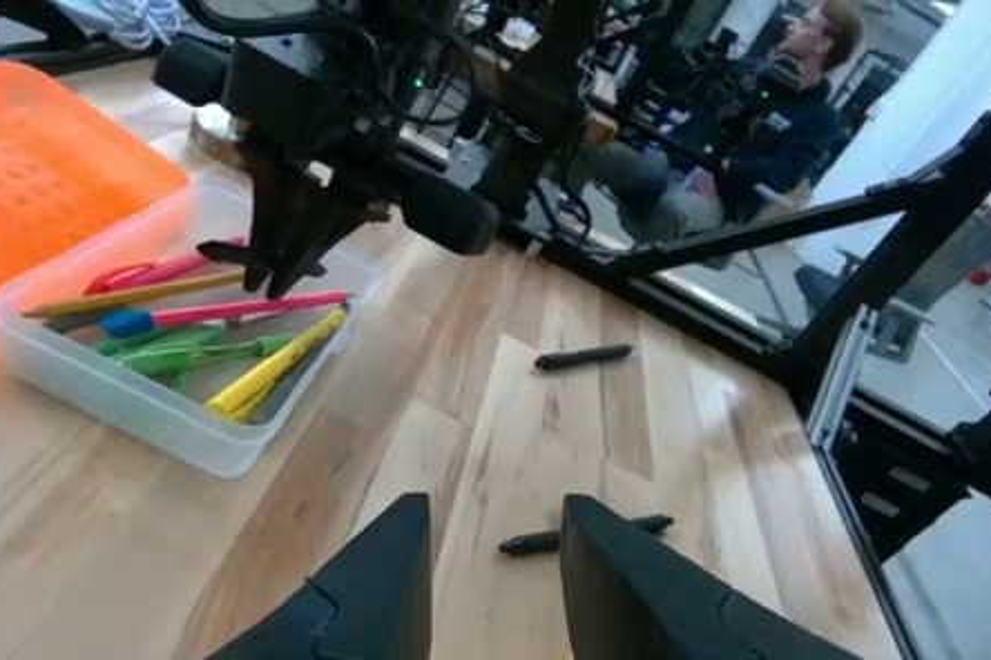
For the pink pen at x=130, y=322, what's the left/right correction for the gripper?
Estimate: 16.0 cm to the left.
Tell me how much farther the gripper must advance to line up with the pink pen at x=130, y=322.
24.4 cm or so.
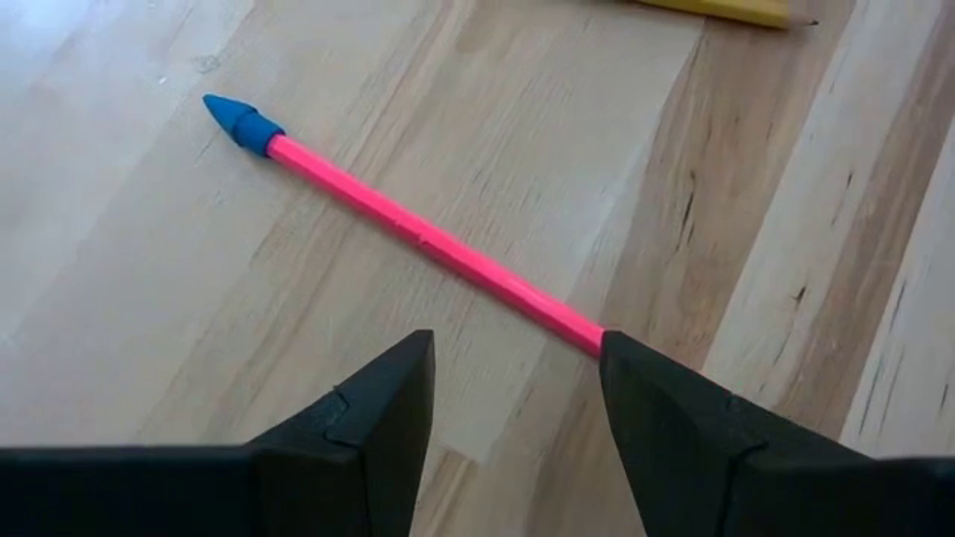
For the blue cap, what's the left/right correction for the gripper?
Estimate: 7.8 cm to the left.
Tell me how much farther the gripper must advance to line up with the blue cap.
4.9 cm or so.
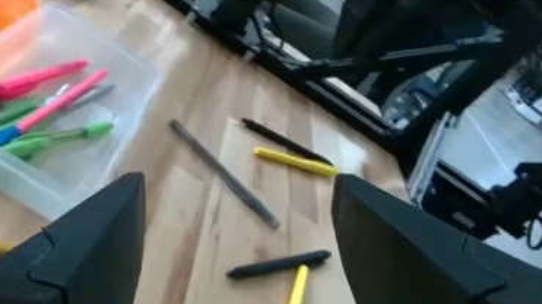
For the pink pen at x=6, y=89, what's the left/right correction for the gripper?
Estimate: 16.1 cm to the left.
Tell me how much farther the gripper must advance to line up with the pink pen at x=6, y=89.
24.9 cm or so.
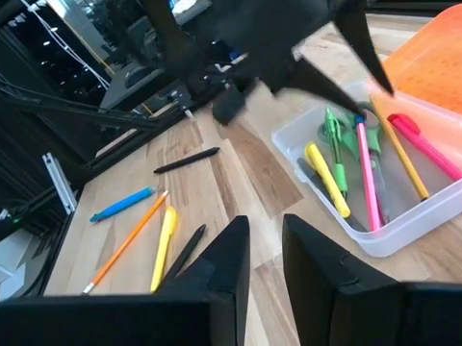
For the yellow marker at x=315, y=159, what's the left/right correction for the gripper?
Estimate: 7.9 cm to the right.
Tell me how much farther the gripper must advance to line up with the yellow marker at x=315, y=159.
23.2 cm or so.
